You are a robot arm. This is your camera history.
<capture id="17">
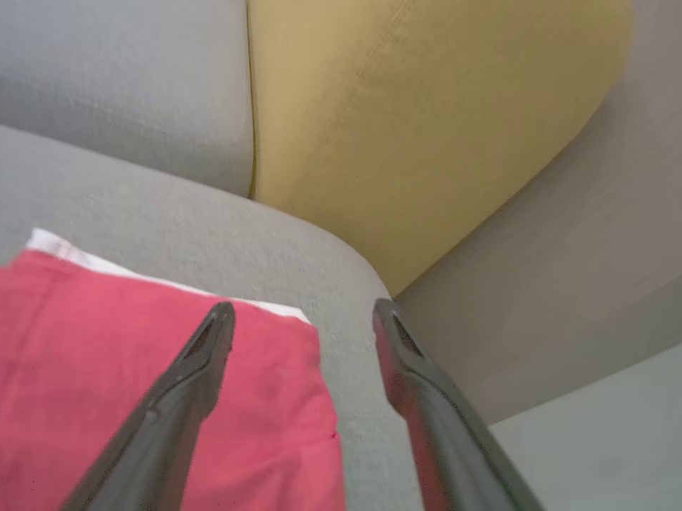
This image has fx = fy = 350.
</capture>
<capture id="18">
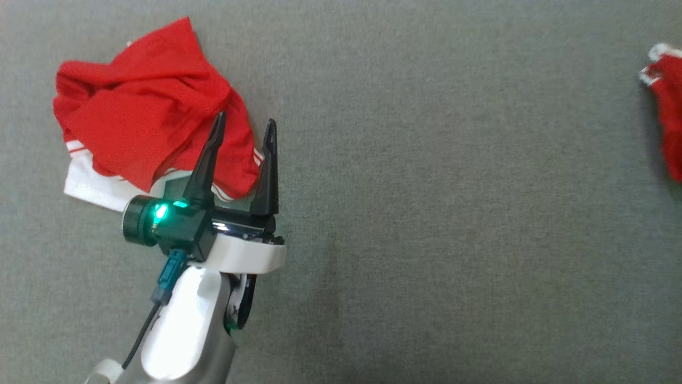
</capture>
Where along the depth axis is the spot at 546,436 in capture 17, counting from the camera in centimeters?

64.2 cm or so.

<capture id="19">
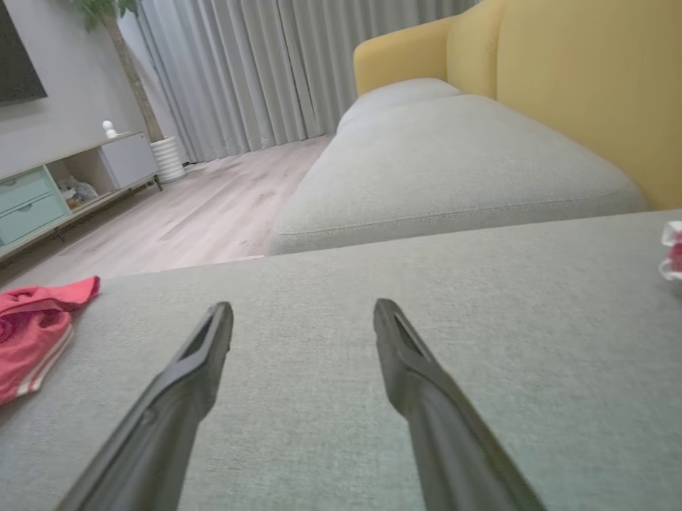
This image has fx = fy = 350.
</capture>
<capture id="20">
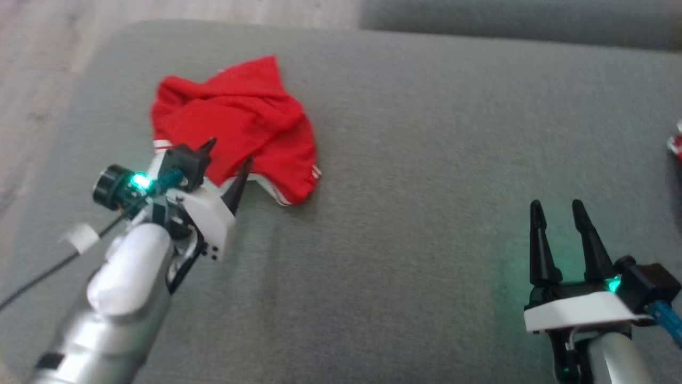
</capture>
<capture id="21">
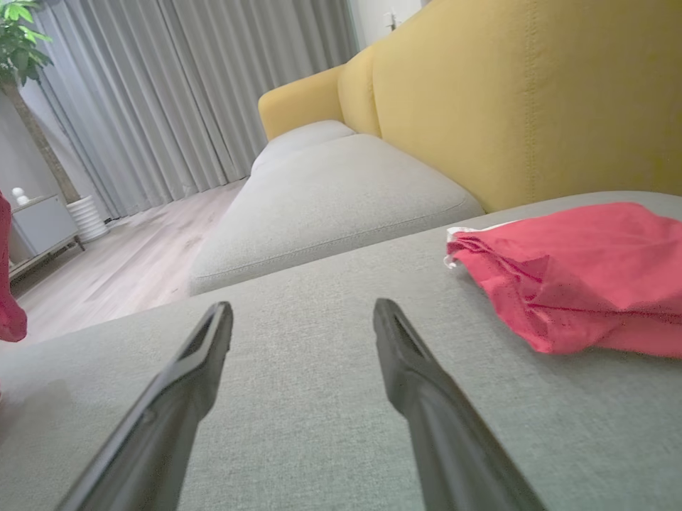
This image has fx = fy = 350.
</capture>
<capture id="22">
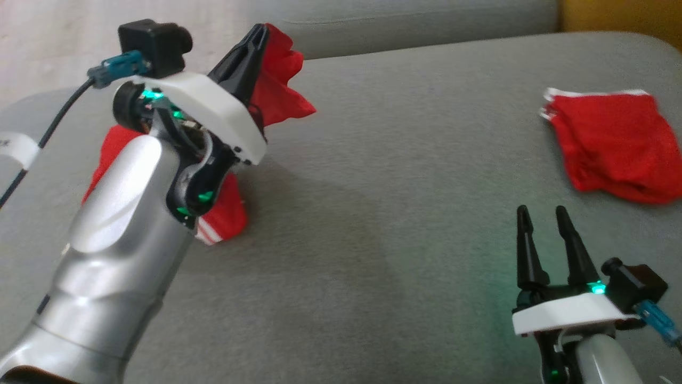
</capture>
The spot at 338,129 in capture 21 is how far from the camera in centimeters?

Looks like 197.3 cm.

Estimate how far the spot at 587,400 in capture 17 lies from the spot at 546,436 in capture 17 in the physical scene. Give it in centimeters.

I get 9.8 cm.

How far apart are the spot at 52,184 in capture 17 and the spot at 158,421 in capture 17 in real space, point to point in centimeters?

That's roughly 22.2 cm.

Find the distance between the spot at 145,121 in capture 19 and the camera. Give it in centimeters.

296.9 cm or so.

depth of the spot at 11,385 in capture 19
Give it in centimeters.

Maybe 22.0 cm.

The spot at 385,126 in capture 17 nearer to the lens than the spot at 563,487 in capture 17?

yes

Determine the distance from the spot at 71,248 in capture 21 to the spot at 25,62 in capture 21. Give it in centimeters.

Around 144.6 cm.

